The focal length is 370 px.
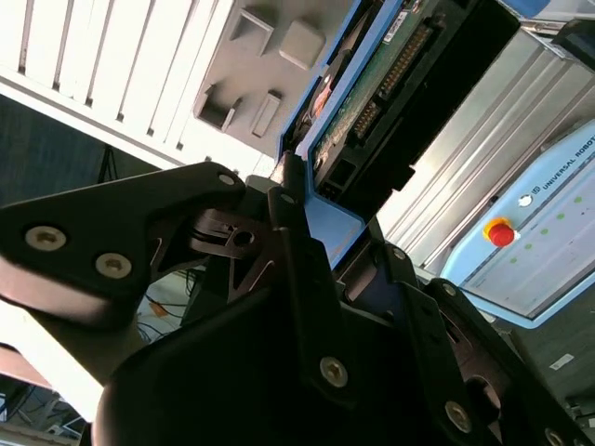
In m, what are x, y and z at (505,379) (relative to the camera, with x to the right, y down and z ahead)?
(0.055, 0.042, 0.096)

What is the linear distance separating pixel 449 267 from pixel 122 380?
1.708ft

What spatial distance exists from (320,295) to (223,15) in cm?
40.5

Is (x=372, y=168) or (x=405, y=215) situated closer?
(x=372, y=168)

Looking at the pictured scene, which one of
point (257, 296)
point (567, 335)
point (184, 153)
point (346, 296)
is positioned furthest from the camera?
point (567, 335)

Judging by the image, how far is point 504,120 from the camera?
44.6 centimetres

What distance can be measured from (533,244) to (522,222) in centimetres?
5.1

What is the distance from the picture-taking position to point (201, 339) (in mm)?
69

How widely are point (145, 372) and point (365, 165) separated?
0.101 metres

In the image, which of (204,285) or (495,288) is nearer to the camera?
(495,288)

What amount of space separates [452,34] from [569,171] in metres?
0.426

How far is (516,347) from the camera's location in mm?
1459

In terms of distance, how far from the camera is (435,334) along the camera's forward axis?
9.2 centimetres

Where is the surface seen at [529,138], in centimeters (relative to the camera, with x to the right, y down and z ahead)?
(29.2, -10.2, 45.7)

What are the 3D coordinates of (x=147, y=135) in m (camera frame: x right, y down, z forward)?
(-0.192, -0.109, 0.473)

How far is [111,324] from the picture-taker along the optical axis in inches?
2.69

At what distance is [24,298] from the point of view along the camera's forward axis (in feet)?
0.215

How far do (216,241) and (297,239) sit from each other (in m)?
0.027

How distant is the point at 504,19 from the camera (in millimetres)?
111

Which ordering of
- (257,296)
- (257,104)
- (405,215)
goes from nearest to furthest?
(257,296) → (257,104) → (405,215)

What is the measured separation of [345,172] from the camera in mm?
137

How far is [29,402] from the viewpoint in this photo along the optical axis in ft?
6.304

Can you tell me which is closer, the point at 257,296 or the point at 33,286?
the point at 33,286
